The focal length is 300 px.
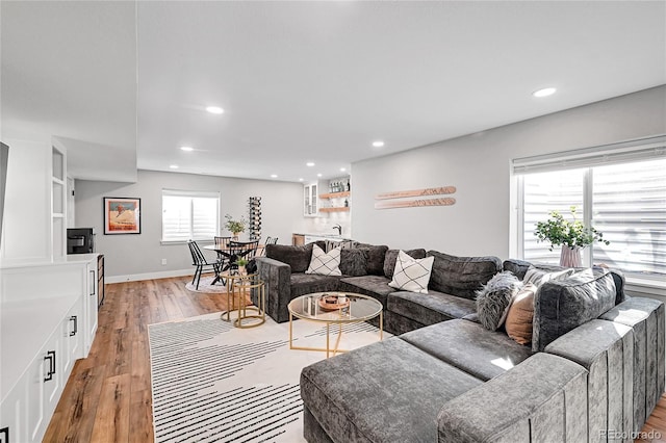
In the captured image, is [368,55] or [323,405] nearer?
[323,405]

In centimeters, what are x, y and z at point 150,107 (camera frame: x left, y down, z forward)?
(170, -106, 279)

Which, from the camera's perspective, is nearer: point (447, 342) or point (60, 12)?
point (60, 12)

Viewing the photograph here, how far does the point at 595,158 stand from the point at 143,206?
7.53 m

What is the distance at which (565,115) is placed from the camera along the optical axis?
2887 mm

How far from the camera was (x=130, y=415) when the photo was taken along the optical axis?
2.00 m

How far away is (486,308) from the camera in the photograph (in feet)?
7.45

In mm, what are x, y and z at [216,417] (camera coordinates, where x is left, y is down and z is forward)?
(762, 1287, 1961)

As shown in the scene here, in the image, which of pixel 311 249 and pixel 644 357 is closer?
pixel 644 357

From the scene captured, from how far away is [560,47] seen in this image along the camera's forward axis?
1812 millimetres

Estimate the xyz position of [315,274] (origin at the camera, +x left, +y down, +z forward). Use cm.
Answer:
(25, 76, 431)

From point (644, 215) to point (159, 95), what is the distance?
168 inches

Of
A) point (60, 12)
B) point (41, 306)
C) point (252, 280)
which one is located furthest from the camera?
point (252, 280)

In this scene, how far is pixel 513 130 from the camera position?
3.29 meters

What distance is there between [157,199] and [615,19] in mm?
7359

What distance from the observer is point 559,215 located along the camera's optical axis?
9.28 feet

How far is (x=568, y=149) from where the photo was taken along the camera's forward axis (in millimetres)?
2883

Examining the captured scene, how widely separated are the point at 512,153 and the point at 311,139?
7.84ft

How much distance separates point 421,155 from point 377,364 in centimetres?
338

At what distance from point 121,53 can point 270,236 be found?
6738 mm

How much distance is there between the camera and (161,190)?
6621mm

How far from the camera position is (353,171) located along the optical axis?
567cm

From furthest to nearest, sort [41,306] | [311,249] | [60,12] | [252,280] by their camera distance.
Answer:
1. [311,249]
2. [252,280]
3. [41,306]
4. [60,12]
